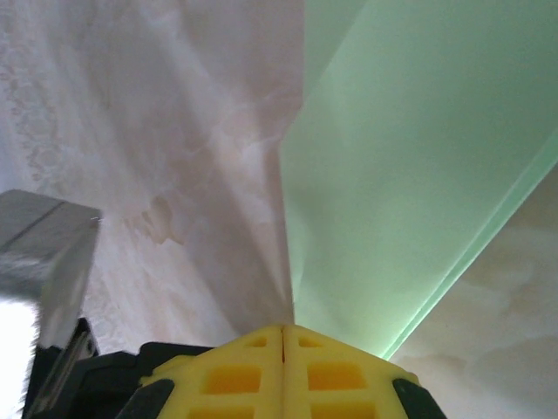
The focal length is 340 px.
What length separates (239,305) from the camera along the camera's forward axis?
6.04 inches

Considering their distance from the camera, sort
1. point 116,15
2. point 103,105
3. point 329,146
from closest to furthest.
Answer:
point 329,146 < point 116,15 < point 103,105

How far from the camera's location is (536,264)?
0.221 feet

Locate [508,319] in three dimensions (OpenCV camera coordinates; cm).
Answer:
(5.0, 2.3, 7.4)

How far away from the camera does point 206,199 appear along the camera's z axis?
0.150 meters

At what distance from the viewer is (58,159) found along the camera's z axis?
322 millimetres

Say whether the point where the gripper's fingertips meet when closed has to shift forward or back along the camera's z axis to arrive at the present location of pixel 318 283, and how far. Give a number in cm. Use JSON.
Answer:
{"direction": "forward", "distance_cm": 1.8}

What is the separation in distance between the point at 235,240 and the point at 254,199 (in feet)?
0.079

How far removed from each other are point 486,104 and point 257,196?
77 mm

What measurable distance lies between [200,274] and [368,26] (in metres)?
0.134

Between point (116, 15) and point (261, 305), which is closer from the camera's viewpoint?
point (261, 305)

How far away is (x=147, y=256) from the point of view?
0.218m

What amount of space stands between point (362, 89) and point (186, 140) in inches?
3.51

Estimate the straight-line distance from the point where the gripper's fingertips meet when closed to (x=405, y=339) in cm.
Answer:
3.4

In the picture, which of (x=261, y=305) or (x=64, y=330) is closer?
(x=64, y=330)

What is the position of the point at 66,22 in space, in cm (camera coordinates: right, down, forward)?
(-13.4, -12.0, 21.4)

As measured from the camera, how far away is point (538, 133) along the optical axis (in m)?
0.062

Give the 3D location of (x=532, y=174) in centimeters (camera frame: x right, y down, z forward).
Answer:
(4.8, -0.7, 6.4)

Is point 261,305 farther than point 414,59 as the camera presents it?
Yes

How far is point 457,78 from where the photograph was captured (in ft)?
0.226

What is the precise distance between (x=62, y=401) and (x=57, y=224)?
0.060m

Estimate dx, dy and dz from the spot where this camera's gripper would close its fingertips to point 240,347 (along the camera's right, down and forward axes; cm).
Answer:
(-0.9, -0.5, -1.7)

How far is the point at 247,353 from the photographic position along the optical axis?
2.91 inches

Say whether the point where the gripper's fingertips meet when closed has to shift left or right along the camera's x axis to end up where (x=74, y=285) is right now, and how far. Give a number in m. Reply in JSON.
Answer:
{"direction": "left", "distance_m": 0.058}

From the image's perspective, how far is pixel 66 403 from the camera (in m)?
0.103

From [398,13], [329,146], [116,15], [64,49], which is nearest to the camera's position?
[398,13]

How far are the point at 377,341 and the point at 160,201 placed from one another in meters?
0.131
